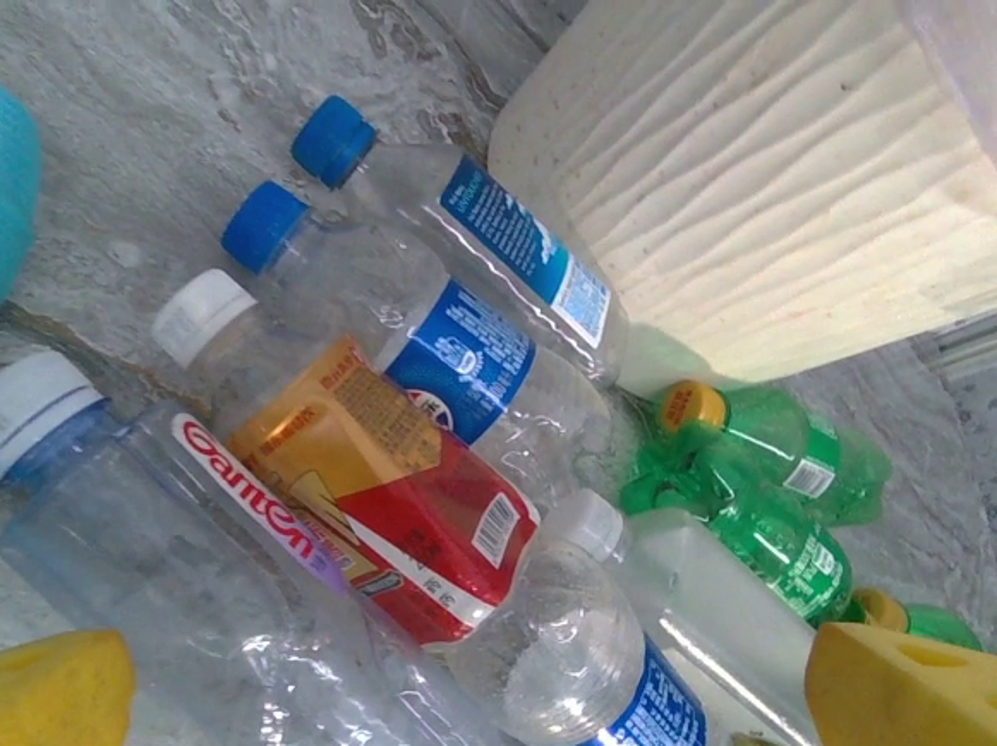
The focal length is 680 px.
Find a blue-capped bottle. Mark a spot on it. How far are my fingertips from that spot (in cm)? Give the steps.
Where the fingertips would meet: pixel (465, 665), depth ~ 9.3 cm
Blue-capped bottle: pixel (431, 189), depth ~ 25.2 cm
Ahead = object depth - fingertip depth = 25.2 - 9.3 = 15.9 cm
Right of the fingertips ~ -1.1 cm
Down from the fingertips ~ -11.8 cm
Distance = sqrt(ahead**2 + right**2 + down**2) = sqrt(15.9**2 + (-1.1)**2 + (-11.8)**2) = 19.8 cm
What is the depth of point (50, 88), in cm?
23.4
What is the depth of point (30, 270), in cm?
20.9
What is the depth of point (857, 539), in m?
0.466
